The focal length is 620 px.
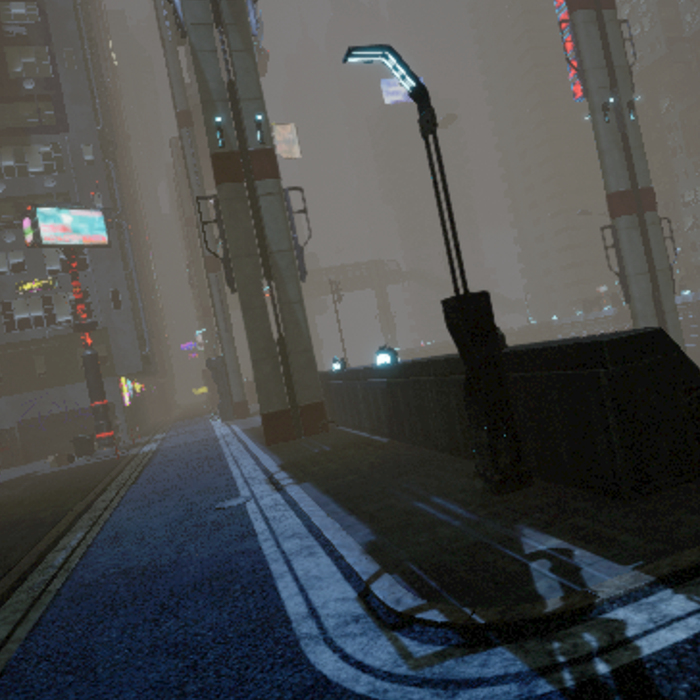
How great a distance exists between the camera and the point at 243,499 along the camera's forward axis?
1268 cm

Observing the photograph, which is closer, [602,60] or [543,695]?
[543,695]

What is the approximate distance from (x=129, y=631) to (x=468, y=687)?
412 centimetres

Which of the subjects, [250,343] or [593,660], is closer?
[593,660]

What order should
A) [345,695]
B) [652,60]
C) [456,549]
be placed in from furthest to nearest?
[652,60] > [456,549] > [345,695]

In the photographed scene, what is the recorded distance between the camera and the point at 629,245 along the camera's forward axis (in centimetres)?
2501

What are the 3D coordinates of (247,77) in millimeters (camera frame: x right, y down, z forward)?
(-3493, -9524, 21719)

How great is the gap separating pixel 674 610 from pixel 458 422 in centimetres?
726

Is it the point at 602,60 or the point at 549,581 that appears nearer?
the point at 549,581

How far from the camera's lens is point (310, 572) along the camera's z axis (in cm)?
742

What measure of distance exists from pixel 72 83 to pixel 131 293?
13.1m

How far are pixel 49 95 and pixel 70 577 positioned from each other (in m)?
37.4

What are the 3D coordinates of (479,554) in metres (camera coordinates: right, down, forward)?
(1.45, 2.24, 6.69)

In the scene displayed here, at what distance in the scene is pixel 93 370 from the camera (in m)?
30.6

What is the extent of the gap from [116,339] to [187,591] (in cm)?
3341

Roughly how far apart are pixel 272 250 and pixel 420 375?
380 inches

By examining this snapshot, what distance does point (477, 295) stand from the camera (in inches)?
355

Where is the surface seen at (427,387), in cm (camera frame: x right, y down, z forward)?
(172, 79, 1307)

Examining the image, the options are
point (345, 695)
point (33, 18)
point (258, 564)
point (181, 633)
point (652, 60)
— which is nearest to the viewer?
point (345, 695)

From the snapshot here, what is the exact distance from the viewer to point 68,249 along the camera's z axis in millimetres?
30731

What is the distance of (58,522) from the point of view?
1463 cm

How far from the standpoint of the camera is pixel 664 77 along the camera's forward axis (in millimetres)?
72135

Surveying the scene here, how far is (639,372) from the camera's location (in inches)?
289
